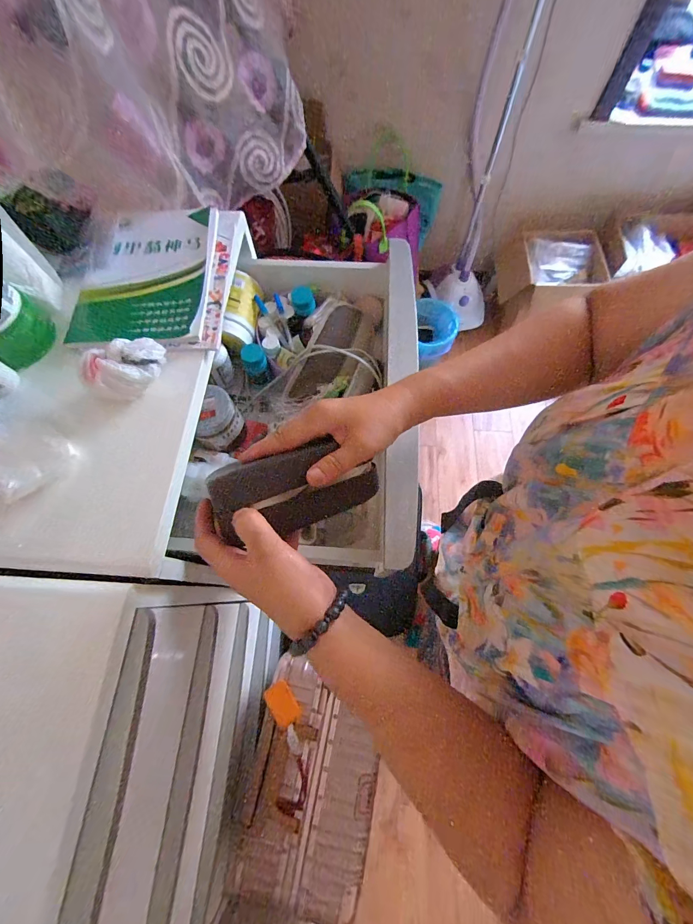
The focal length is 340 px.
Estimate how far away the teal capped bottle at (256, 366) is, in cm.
59.9
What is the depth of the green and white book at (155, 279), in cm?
51.4
